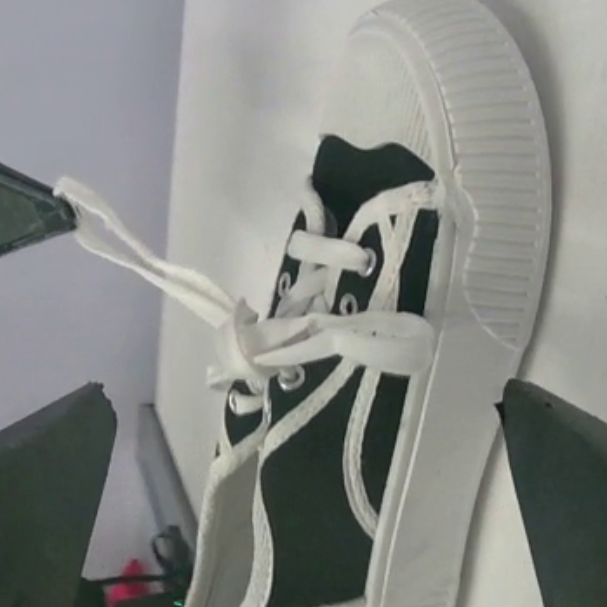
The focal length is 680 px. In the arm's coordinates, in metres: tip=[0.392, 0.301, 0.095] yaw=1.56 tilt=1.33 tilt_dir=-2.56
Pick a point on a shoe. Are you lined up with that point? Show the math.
Shoe: pixel (373, 371)
Going straight down, the gripper lands at: (579, 390)
Gap right in the picture ≈ -0.036 m
Gap up in the picture ≈ 0.005 m
Picture right, in the arm's axes = (cos(yaw), sin(yaw)) = (cos(1.56), sin(1.56)) = (0.011, 1.000)
Picture up, in the arm's axes = (-sin(yaw), cos(yaw)) = (-1.000, 0.011)
Move = gap right * picture right + gap up * picture up = -0.036 * (0.011, 1.000) + 0.005 * (-1.000, 0.011) = (-0.005, -0.036) m
Goal = tip + move = (0.392, 0.301) + (-0.005, -0.036) = (0.387, 0.265) m
Length of the move = sqrt((-0.005)^2 + (-0.036)^2) = 0.036 m
Lined up (within 0.02 m)? 0.036 >= 0.02, so no
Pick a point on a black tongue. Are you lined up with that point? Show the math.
Black tongue: pixel (350, 174)
Going straight down, the gripper lands at: (579, 390)
Gap right in the picture ≈ -0.055 m
Gap up in the picture ≈ 0.067 m
Picture right, in the arm's axes = (cos(yaw), sin(yaw)) = (cos(1.56), sin(1.56)) = (0.011, 1.000)
Picture up, in the arm's axes = (-sin(yaw), cos(yaw)) = (-1.000, 0.011)
Move = gap right * picture right + gap up * picture up = -0.055 * (0.011, 1.000) + 0.067 * (-1.000, 0.011) = (-0.068, -0.054) m
Goal = tip + move = (0.392, 0.301) + (-0.068, -0.054) = (0.324, 0.247) m
Length of the move = sqrt((-0.068)^2 + (-0.054)^2) = 0.087 m
Lined up (within 0.02 m)? 0.087 >= 0.02, so no
